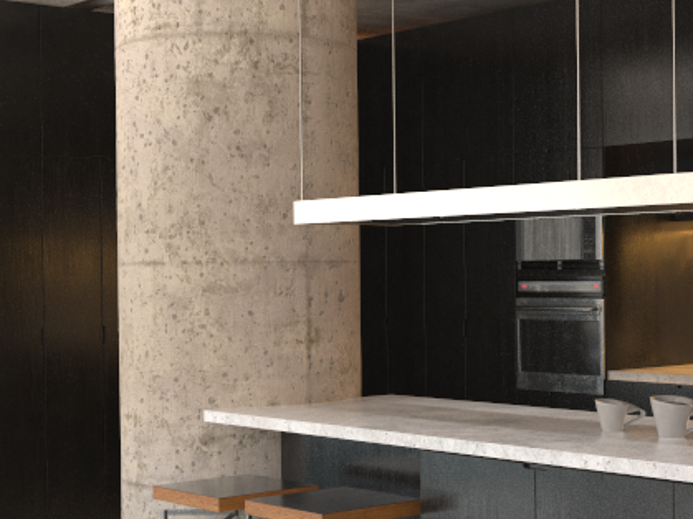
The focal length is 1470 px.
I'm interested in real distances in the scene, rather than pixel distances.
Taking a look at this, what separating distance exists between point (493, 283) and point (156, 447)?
2.97m

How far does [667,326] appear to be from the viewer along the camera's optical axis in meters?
8.25

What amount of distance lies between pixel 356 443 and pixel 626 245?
2848 mm

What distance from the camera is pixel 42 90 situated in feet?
27.2

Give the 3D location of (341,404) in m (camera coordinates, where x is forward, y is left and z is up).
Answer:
(6.17, 0.02, -0.61)

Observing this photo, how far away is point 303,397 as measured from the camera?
6200 mm

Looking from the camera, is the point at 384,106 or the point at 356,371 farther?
the point at 384,106

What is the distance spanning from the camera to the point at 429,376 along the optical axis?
356 inches

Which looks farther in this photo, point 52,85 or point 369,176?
point 369,176

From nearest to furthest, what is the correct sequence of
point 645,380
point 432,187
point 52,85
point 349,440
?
1. point 349,440
2. point 645,380
3. point 52,85
4. point 432,187

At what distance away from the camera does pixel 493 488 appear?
15.3ft

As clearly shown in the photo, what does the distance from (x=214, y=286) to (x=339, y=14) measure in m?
1.32

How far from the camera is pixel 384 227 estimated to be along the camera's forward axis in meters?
9.37

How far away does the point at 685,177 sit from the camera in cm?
434

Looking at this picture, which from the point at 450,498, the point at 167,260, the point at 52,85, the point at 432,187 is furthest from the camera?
the point at 432,187

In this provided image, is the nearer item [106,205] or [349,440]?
[349,440]

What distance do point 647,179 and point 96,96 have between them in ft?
15.5

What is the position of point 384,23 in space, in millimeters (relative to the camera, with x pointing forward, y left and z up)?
(9817, -257, 1570)

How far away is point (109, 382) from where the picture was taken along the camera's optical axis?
8519mm

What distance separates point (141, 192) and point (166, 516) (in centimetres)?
144

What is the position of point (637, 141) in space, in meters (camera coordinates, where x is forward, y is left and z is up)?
(7.74, -1.55, 0.63)

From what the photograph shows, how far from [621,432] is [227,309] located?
6.20ft

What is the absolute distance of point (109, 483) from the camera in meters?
8.51
